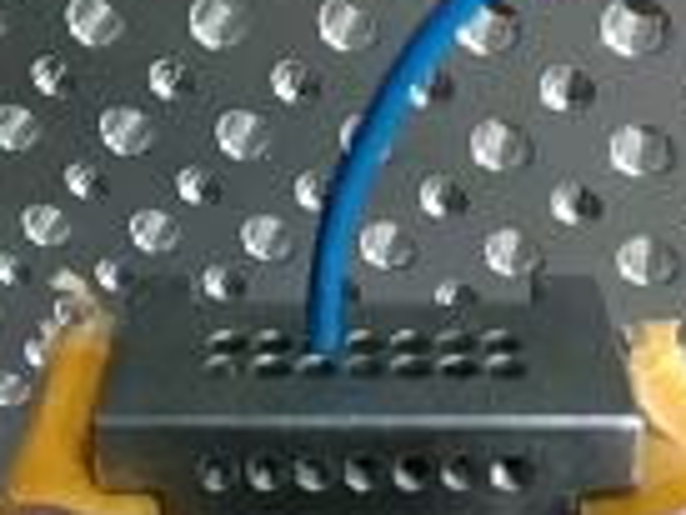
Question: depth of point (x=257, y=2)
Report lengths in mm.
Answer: 213 millimeters

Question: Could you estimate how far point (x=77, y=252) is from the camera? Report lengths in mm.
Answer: 256 millimeters

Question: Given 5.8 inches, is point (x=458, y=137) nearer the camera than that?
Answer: no

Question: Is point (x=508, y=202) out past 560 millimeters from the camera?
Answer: no

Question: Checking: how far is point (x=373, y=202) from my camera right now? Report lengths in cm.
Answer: 23 centimeters

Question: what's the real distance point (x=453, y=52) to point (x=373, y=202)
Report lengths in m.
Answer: 0.03 meters

